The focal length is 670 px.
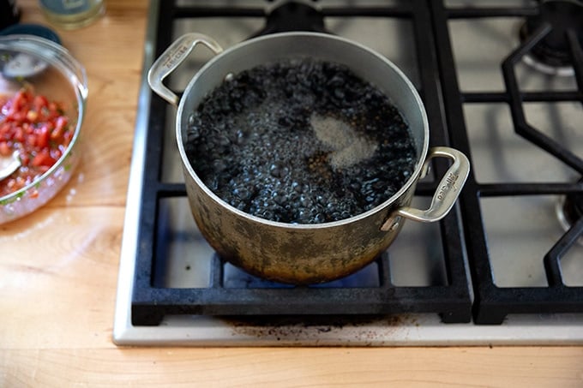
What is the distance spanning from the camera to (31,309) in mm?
695

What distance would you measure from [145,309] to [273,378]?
14 centimetres

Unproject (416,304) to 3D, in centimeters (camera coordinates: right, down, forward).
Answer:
(12, 11, 66)

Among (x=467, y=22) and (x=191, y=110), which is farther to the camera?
(x=467, y=22)

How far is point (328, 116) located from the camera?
707mm

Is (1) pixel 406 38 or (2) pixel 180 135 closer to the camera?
(2) pixel 180 135

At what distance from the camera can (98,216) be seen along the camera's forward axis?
29.9 inches

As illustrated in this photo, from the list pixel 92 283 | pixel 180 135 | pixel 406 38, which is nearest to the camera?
pixel 180 135

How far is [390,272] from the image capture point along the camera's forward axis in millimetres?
690

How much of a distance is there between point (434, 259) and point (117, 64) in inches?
18.5

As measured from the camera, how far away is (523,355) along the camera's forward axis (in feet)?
2.22

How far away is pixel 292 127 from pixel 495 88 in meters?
0.33

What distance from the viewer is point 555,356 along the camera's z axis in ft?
2.22

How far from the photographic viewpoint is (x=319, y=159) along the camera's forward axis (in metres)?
0.67

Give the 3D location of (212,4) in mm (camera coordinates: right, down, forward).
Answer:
(-111, -265, 933)

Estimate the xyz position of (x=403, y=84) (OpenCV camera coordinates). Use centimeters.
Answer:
(11, -11, 66)

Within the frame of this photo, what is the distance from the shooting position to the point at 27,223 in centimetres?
75

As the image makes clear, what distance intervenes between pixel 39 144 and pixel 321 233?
401 millimetres

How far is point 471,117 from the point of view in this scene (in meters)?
0.84

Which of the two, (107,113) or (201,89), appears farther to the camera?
(107,113)

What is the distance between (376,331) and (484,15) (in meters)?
0.45

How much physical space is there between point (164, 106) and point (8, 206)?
207 mm

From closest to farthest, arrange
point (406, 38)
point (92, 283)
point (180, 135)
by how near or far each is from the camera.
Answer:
point (180, 135)
point (92, 283)
point (406, 38)
